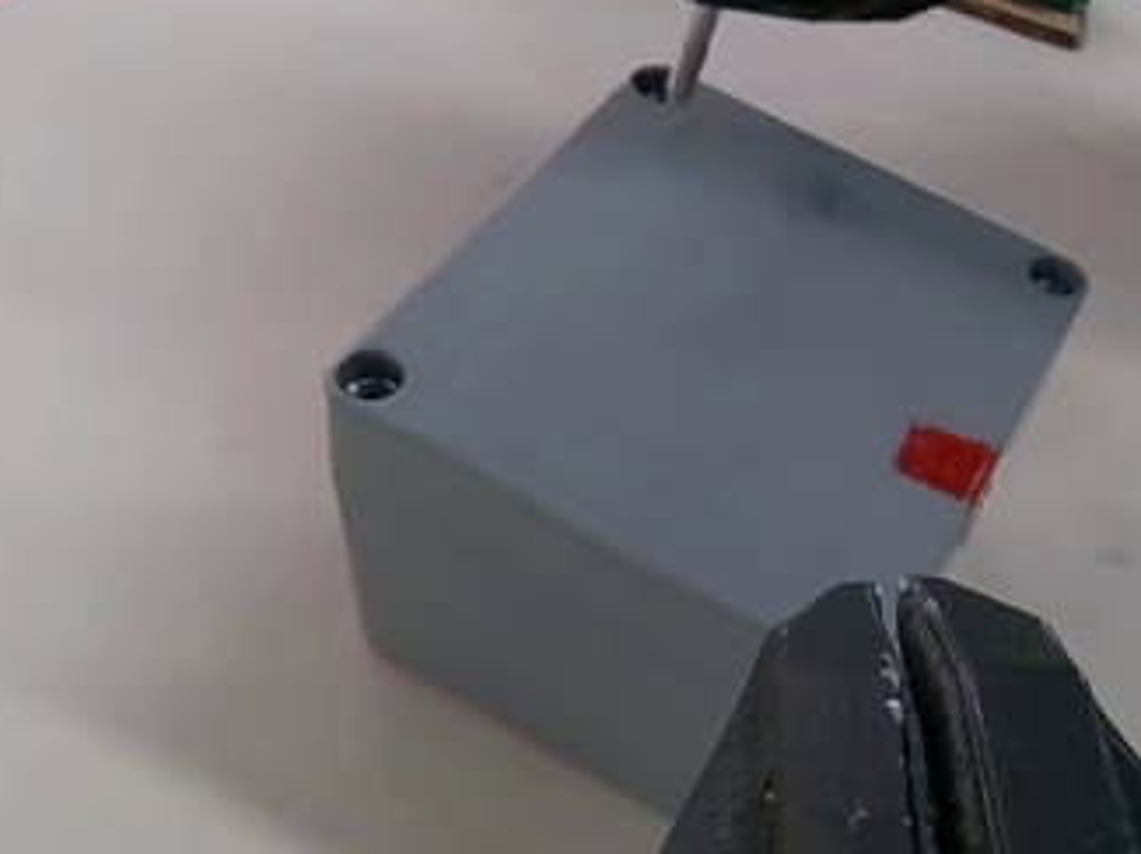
Operator: Can you estimate how wide the lid actually is?
Robot: 69 millimetres
